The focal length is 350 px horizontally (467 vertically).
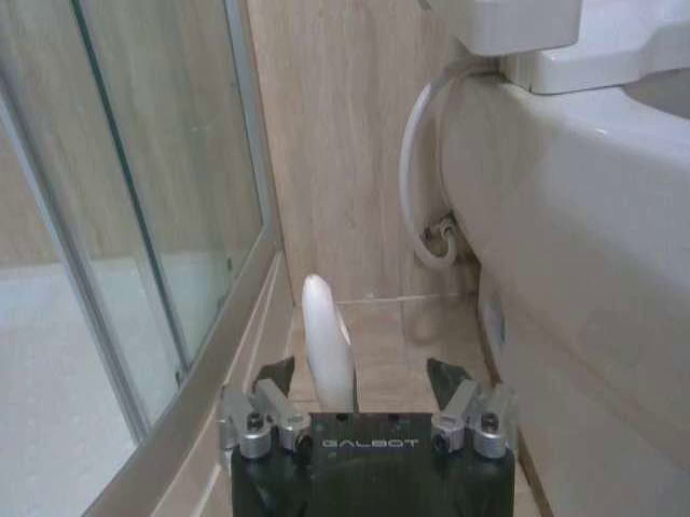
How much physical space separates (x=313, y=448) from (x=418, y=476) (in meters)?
0.038

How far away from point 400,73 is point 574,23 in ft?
1.617

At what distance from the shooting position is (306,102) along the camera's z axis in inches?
27.90

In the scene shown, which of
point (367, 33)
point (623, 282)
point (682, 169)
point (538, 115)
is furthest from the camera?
point (367, 33)

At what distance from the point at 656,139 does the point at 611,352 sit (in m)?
0.116

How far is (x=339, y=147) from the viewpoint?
0.726 m

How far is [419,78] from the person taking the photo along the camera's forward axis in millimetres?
674

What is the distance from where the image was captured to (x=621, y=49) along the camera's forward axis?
30.8 centimetres

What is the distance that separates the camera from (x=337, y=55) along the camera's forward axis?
67.4cm

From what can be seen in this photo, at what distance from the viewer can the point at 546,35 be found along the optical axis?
0.689 feet

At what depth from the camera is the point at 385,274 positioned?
0.811m

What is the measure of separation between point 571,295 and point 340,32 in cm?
55.0

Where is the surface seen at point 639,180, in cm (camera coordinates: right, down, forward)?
(18.7, -4.0, 21.9)

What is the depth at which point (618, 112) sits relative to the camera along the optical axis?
0.259 m

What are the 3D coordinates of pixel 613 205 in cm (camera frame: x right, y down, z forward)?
(18.4, -3.0, 23.7)

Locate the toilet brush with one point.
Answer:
[326,341]

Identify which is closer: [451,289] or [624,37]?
[624,37]

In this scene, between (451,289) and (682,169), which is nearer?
(682,169)
